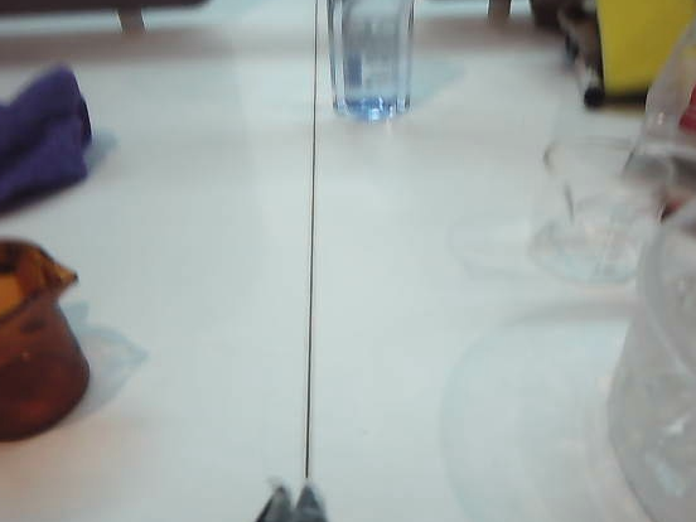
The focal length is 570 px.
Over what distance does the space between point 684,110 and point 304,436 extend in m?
0.290

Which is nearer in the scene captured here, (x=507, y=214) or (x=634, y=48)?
(x=507, y=214)

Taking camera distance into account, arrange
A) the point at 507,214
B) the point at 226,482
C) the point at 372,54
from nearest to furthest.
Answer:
1. the point at 226,482
2. the point at 507,214
3. the point at 372,54

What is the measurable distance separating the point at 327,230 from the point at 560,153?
0.177m

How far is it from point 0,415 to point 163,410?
58mm

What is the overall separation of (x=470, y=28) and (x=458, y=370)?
0.470 meters

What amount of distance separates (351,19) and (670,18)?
0.766 feet

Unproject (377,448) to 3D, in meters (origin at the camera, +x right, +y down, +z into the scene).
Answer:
(0.011, 0.071, 0.217)

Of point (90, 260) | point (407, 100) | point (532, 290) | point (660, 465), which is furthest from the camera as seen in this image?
point (407, 100)

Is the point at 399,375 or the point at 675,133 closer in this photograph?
the point at 399,375

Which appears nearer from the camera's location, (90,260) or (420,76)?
(90,260)

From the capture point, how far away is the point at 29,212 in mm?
357

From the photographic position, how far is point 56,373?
224mm

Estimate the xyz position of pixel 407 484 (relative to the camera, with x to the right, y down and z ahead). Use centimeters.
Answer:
(2.2, 8.1, 20.5)

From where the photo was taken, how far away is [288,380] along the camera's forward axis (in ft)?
0.804

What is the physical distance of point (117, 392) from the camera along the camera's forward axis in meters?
0.243

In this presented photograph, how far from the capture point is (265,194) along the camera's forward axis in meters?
0.364

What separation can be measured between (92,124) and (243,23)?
10.31 inches

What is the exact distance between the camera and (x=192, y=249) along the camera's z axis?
0.322 metres

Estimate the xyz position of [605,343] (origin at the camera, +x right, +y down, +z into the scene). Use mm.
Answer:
(115, 37, 255)

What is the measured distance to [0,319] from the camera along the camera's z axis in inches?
7.56

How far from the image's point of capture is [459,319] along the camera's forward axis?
0.270m

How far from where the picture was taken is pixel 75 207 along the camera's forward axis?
35.9cm
